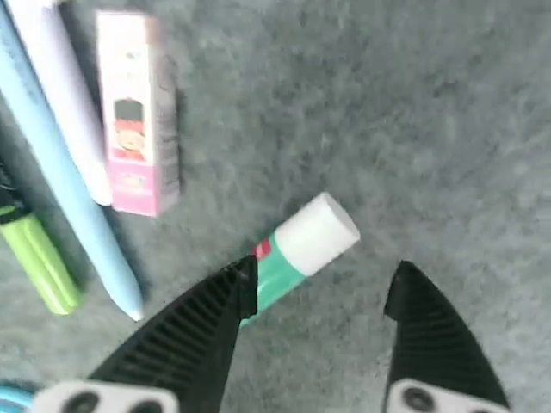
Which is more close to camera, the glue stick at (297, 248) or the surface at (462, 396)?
surface at (462, 396)
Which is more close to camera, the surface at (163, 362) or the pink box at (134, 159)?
surface at (163, 362)
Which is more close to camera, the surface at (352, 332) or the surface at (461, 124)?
surface at (461, 124)
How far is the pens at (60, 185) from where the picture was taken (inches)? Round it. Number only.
5
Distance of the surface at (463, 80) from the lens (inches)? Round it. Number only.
5
